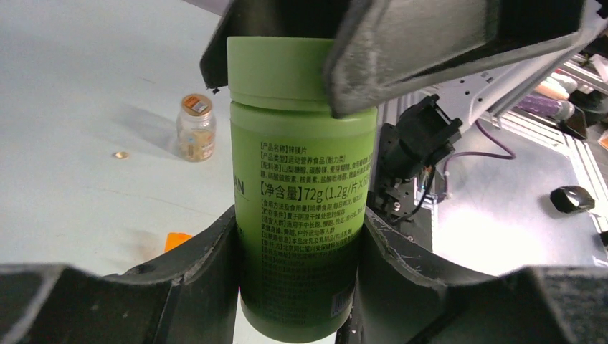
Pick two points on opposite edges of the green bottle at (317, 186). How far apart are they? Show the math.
Real span ~ 4.7 cm
Endpoints: (234, 191), (369, 184)
Apparent span = sqrt((369 - 234)**2 + (191 - 184)**2) = 135 px
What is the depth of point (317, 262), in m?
0.10
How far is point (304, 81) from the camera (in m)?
0.08
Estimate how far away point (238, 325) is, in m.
0.35
